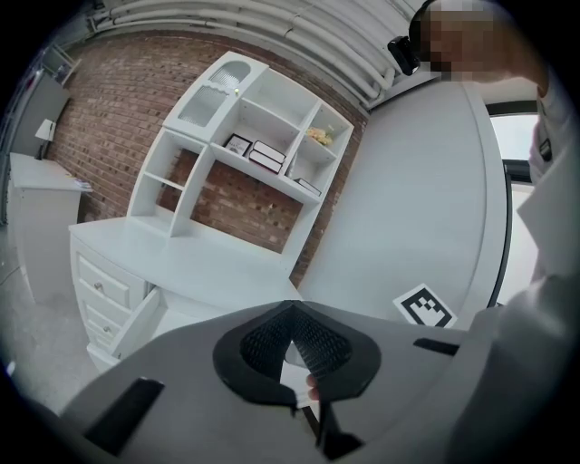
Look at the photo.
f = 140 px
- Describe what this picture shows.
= A wide-angle view over a dark gripper shows a white desk with drawers and shelves against a brick wall, with a black-and-white square marker to the right and a person partly in view at the right edge.
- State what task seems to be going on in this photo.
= A gripper seems to be in use near a white desk with an open drawer, perhaps to put something in it or take something out.
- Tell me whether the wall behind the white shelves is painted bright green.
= No, the wall behind the shelves is reddish-brown brick.
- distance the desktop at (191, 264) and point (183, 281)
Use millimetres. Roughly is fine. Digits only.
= 131
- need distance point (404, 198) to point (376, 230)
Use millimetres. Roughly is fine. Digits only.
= 259
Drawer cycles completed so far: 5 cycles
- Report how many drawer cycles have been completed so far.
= 5 cycles
